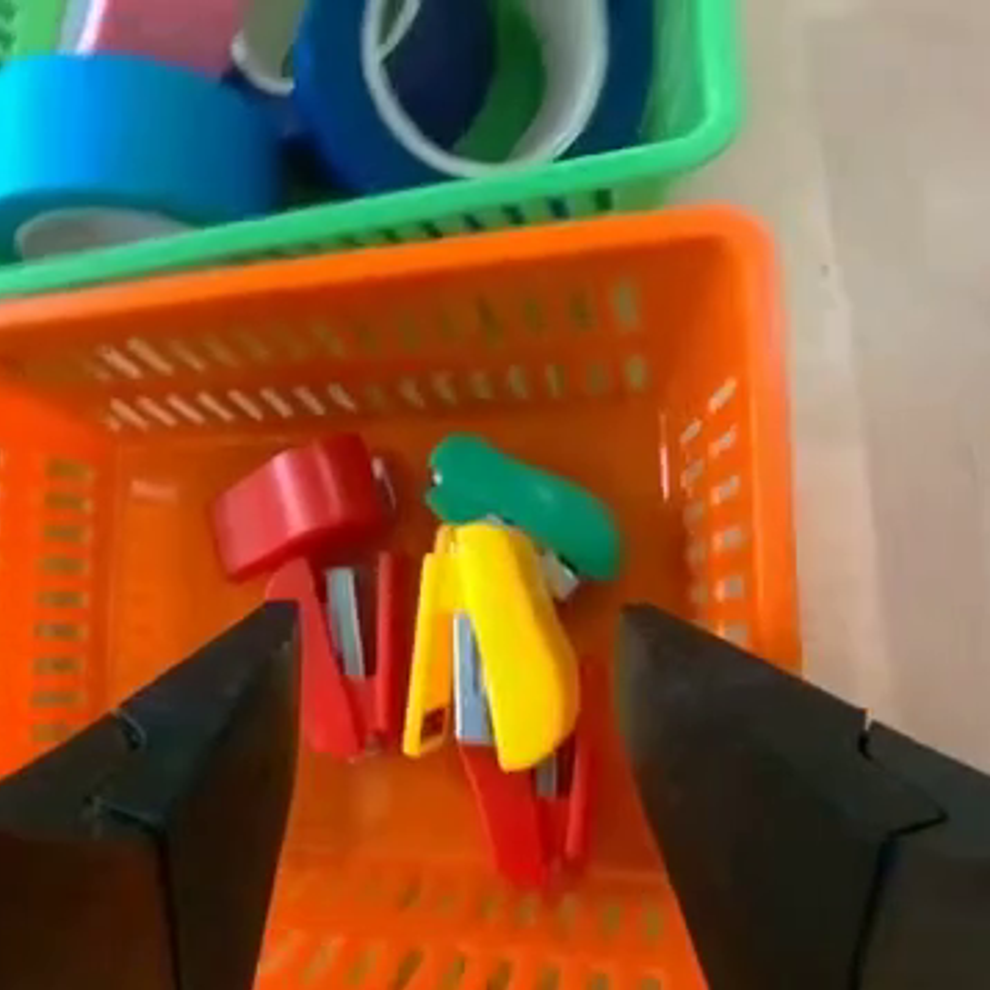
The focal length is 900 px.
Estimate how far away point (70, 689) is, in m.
0.189
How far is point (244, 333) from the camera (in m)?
0.155
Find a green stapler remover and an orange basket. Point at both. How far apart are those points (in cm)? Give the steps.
Green stapler remover: at (529, 499), depth ≈ 15.9 cm
Orange basket: at (725, 416), depth ≈ 12.7 cm
Difference in the image plane ≈ 2.6 cm
Depth difference = 15.9 - 12.7 = 3.2 cm
Total distance = √(difference in the image plane² + depth difference²) = √(2.6² + 3.2²) = 4.1 cm
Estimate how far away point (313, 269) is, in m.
0.138
